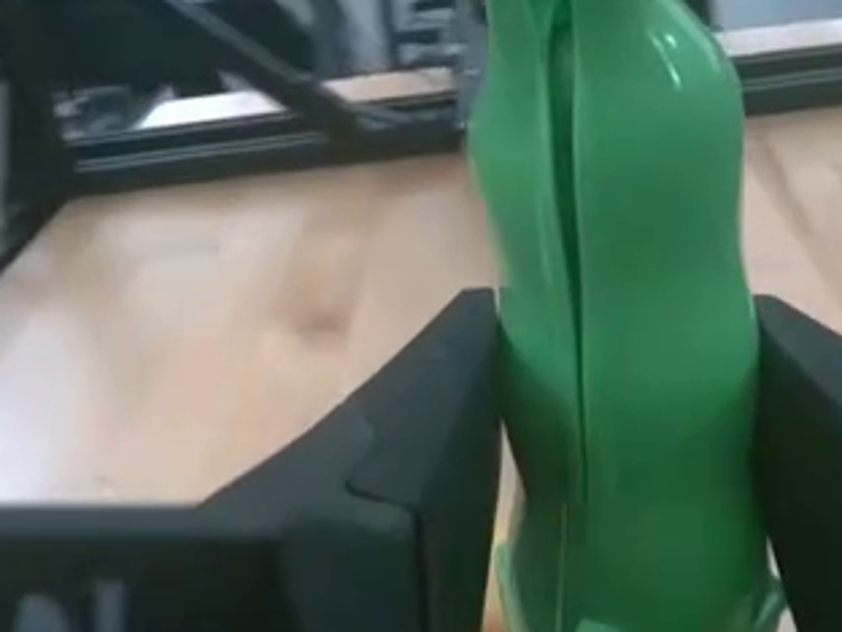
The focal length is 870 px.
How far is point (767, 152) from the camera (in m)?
0.569
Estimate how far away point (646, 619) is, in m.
0.091
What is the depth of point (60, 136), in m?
0.617
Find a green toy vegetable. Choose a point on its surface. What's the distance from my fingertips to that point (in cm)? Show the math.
Where the fingertips would meet: at (609, 352), depth ≈ 10.9 cm
Green toy vegetable: at (608, 239), depth ≈ 8.6 cm
Forward = object depth − fingertip depth = 8.6 − 10.9 = -2.3 cm
Right of the fingertips ≈ -0.2 cm
Down from the fingertips ≈ -1.5 cm
Straight-line distance = √(forward² + right² + down²) = √((-2.3)² + (-0.2)² + (-1.5)²) = 2.8 cm
